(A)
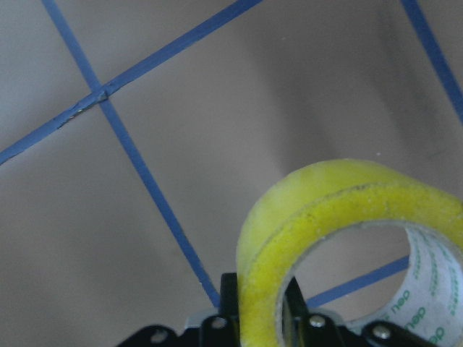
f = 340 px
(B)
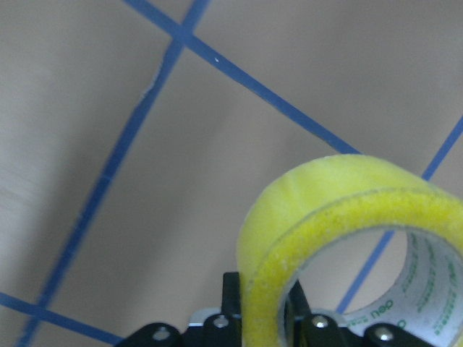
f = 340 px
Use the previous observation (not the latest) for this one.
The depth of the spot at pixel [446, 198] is 5.0 inches.
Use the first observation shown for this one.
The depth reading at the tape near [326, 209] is 4.9 inches.
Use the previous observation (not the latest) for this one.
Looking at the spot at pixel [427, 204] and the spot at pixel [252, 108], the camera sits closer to the spot at pixel [427, 204].
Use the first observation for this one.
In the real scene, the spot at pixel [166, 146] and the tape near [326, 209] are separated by 7.1 inches, point to point.
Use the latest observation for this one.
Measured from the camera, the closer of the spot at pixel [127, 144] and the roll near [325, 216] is the roll near [325, 216].
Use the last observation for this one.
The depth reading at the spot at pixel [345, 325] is 4.6 inches.
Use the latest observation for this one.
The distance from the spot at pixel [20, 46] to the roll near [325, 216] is 10.6 inches.
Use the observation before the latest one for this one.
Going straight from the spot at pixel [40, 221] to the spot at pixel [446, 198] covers 12.2 inches.
